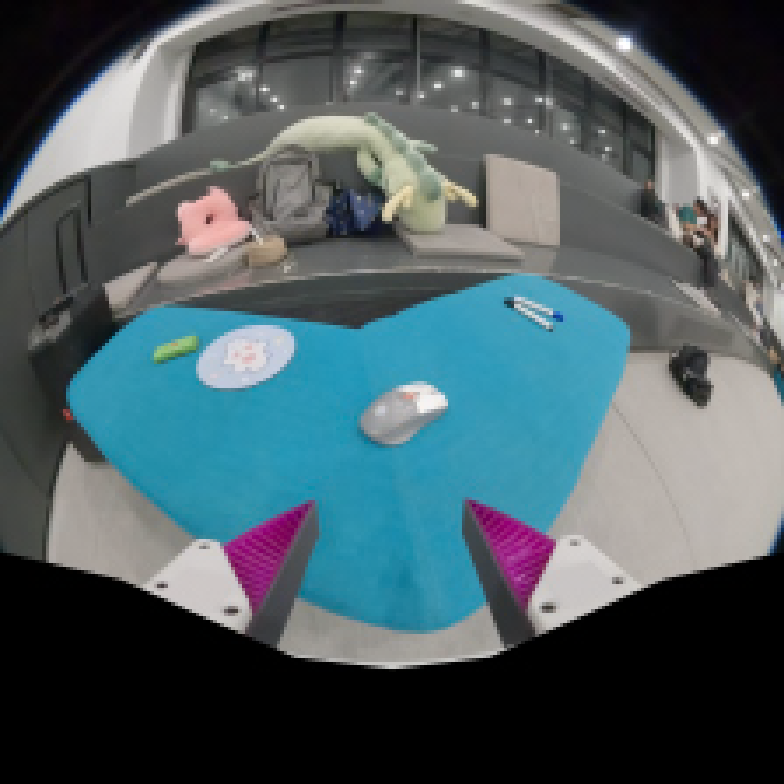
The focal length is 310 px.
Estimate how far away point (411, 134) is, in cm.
103.9
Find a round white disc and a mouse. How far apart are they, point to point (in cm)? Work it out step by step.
Round white disc: at (246, 355), depth ≈ 52.3 cm
Mouse: at (404, 414), depth ≈ 38.6 cm
Offset across the image ≈ 30.2 cm
Depth offset = 52.3 − 38.6 = 13.7 cm
Distance = √(offset across the image² + depth offset²) = √(30.2² + 13.7²) = 33.2 cm
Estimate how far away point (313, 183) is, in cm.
97.9
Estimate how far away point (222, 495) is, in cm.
31.6
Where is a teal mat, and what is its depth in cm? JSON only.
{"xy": [334, 474], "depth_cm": 35.4}
